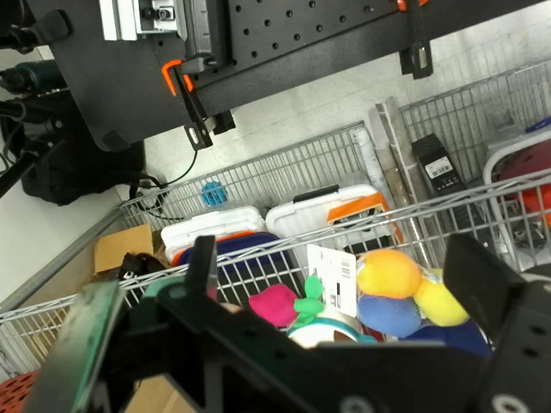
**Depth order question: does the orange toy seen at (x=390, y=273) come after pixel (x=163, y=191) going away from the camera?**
No

